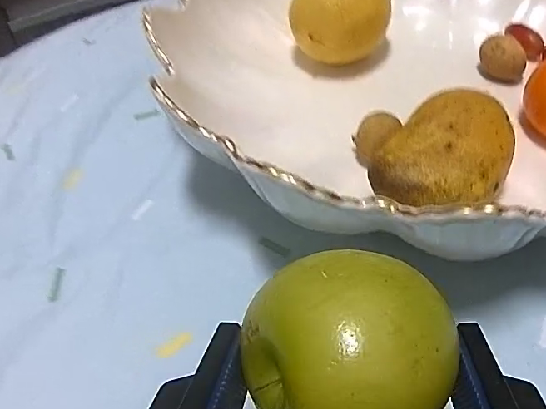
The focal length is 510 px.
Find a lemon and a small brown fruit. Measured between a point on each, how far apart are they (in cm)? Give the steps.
Lemon: pixel (341, 6), depth ≈ 24.9 cm
Small brown fruit: pixel (378, 125), depth ≈ 22.2 cm
Gap across the image ≈ 6.9 cm
Depth gap = 24.9 - 22.2 = 2.7 cm
Straight-line distance = sqrt(gap across the image^2 + depth gap^2) = sqrt(6.9^2 + 2.7^2) = 7.4 cm
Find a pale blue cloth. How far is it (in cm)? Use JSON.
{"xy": [54, 249], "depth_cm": 20.7}
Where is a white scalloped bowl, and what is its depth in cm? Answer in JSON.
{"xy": [239, 91], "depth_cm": 25.4}
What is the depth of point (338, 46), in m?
0.26
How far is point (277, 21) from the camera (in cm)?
29.4
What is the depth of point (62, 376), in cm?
16.9
